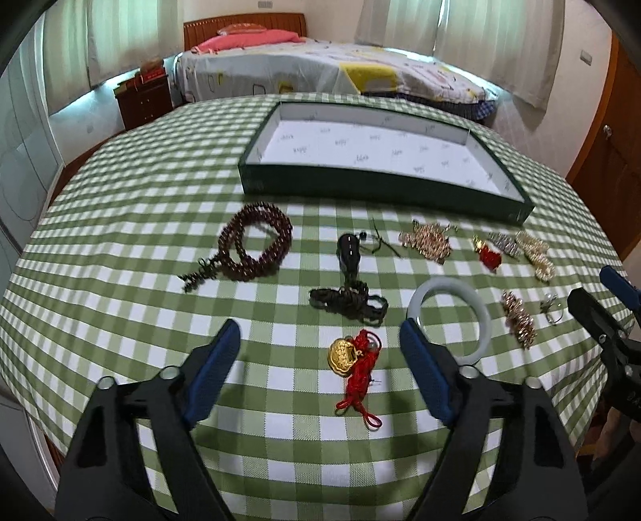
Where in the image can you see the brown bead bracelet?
(257,245)

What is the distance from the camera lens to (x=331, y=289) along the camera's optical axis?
16.2 centimetres

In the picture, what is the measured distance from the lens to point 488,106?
1.067 metres

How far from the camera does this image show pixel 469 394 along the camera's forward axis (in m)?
0.060

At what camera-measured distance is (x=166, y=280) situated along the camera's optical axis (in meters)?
0.163

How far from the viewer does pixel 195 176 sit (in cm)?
24.8

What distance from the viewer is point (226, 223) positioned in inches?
7.97

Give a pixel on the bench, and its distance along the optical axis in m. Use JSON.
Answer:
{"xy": [120, 209], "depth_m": 0.212}

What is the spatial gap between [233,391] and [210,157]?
0.893 feet

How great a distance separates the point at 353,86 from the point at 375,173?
475mm

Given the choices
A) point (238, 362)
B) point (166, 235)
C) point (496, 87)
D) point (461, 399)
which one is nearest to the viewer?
point (461, 399)

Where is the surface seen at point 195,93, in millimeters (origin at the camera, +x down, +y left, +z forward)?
(-1118, 855, 1242)

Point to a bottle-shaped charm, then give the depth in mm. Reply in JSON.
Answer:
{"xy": [349, 277], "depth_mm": 171}

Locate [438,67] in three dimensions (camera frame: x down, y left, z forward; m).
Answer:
(-1.198, -0.739, 1.074)

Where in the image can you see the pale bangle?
[481,317]

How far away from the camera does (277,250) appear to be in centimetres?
17.7

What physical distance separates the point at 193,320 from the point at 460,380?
15.4 cm

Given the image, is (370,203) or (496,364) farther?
(370,203)

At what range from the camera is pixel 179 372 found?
0.068 metres

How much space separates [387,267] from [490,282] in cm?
9.9

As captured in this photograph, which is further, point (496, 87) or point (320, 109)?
point (496, 87)
